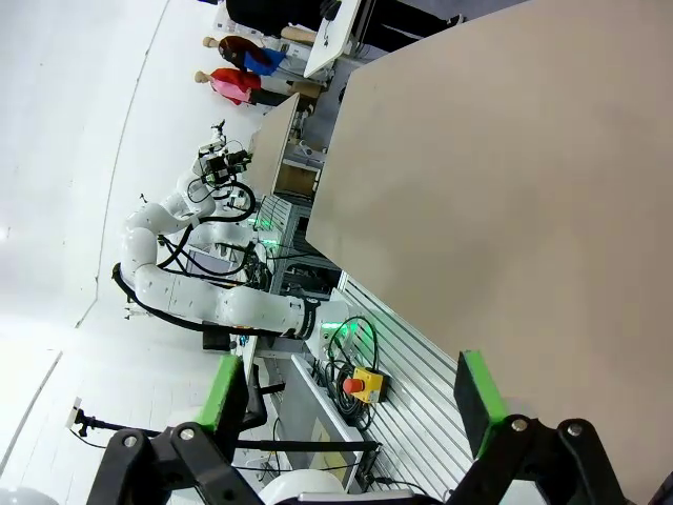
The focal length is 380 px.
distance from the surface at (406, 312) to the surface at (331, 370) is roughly 53.1 centimeters
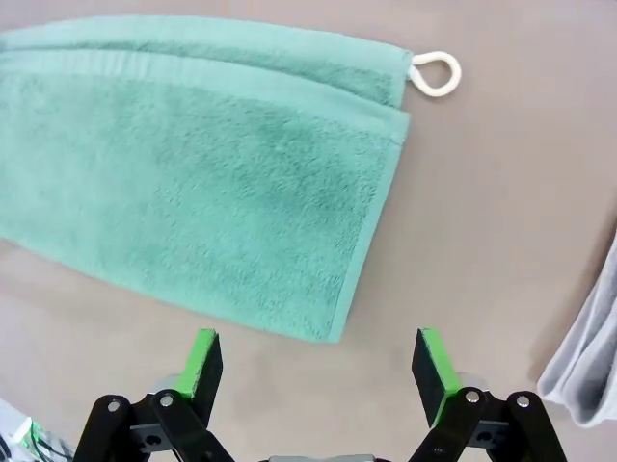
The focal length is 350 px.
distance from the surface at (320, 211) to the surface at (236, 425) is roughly 19.1 centimeters
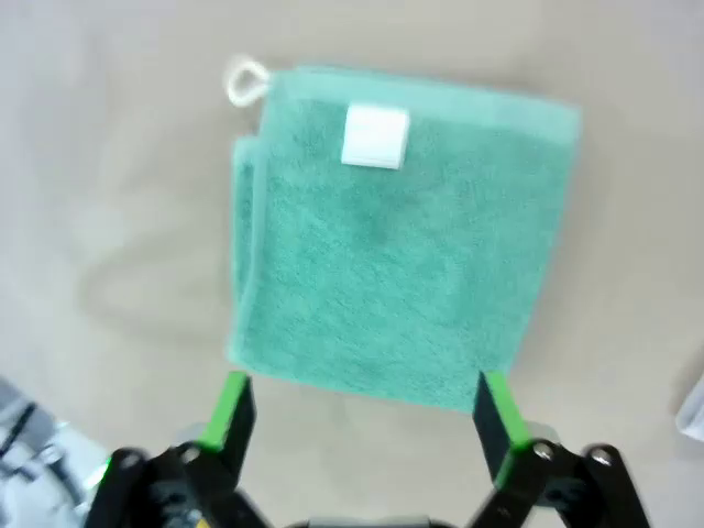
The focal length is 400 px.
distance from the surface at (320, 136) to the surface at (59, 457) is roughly 68.4 centimeters
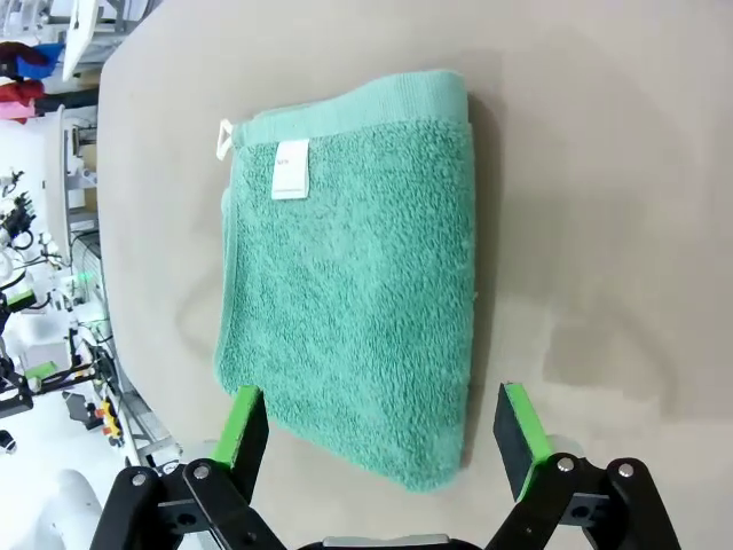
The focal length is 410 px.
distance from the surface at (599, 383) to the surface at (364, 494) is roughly 17.9 centimeters
